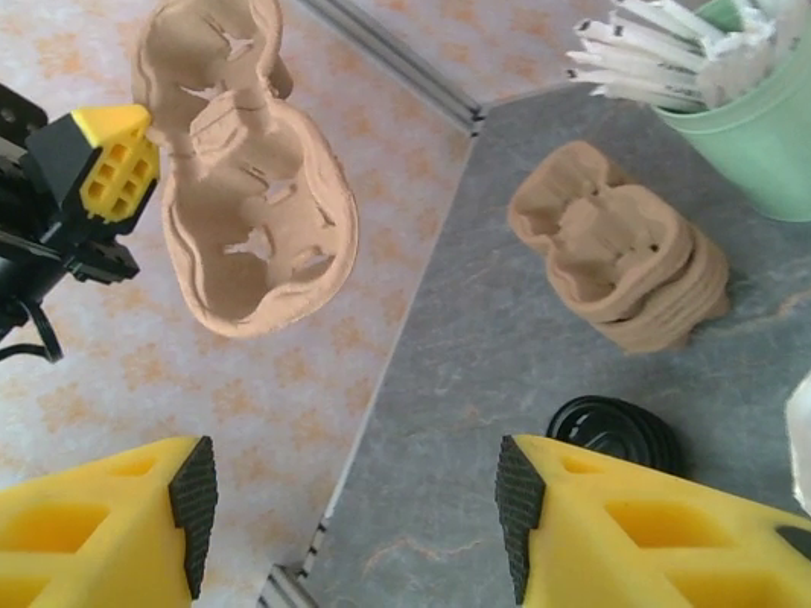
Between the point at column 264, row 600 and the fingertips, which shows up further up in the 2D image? The fingertips
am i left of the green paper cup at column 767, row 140 Yep
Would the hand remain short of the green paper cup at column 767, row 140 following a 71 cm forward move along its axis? Nope
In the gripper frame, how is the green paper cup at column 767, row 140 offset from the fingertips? Right 28.0 cm / down 4.3 cm / forward 32.0 cm
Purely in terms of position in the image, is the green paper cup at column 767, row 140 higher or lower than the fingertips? Higher
